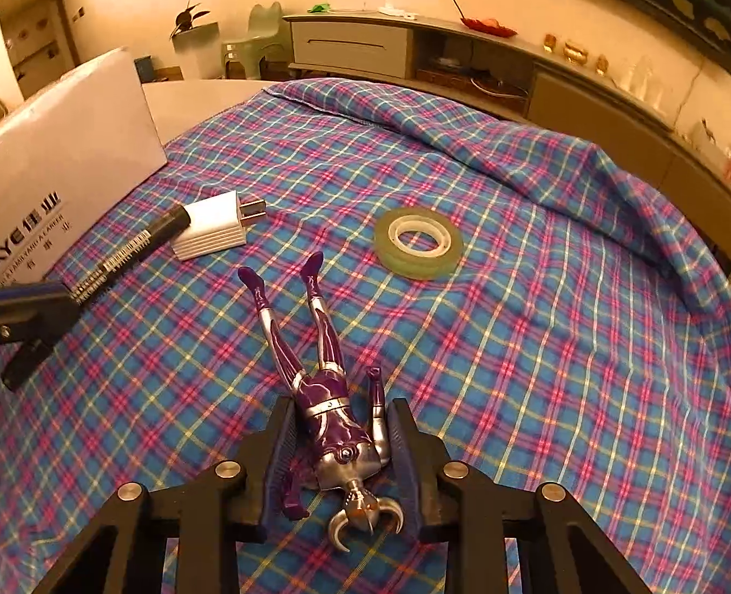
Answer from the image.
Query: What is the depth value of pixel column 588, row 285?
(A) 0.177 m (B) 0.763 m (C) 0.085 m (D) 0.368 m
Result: (A) 0.177 m
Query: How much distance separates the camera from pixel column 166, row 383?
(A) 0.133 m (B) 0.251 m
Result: (A) 0.133 m
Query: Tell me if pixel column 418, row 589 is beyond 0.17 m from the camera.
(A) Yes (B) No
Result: (B) No
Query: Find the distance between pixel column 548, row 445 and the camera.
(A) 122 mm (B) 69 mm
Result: (A) 122 mm
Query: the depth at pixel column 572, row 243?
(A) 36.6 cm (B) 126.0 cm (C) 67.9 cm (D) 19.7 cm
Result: (D) 19.7 cm
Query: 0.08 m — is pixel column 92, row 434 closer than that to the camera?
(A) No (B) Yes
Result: (A) No
